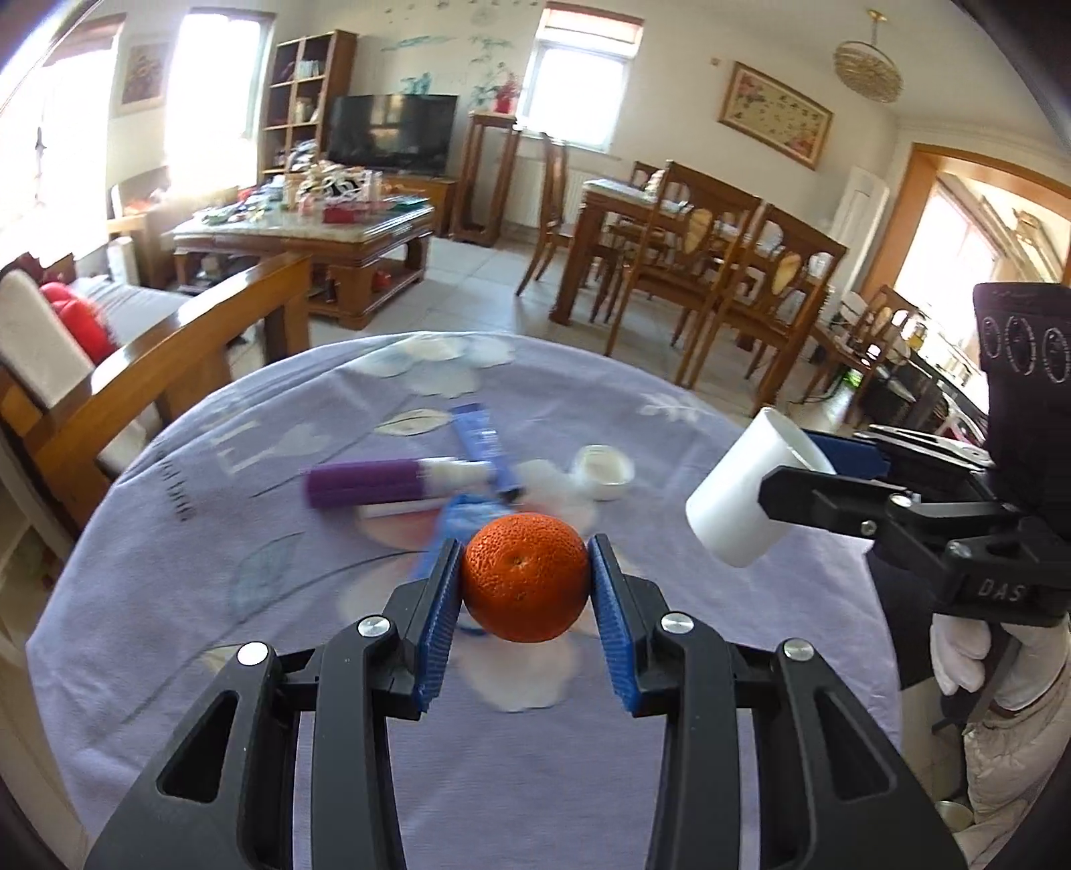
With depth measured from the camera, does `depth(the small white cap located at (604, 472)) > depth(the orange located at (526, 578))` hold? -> yes
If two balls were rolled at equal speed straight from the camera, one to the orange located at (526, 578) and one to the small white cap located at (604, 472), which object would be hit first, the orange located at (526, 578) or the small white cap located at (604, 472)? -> the orange
